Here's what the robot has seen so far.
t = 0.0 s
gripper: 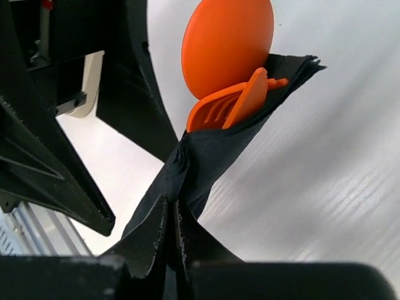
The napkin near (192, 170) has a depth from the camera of one hundred twenty-nine millimetres.
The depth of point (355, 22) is two hundred fifty-eight millimetres.
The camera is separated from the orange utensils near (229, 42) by one hundred thirteen millimetres.
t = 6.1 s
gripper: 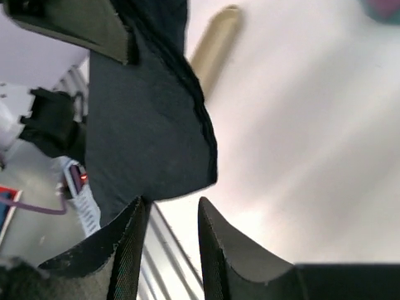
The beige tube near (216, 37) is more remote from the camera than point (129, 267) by four hundred sixteen millimetres.
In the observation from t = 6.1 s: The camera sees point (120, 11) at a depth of one hundred twenty millimetres.
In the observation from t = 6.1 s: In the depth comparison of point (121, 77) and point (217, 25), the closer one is point (121, 77).
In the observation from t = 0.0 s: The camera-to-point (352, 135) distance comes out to two hundred forty-five millimetres.
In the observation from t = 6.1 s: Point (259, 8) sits four hundred ninety-four millimetres from the camera.
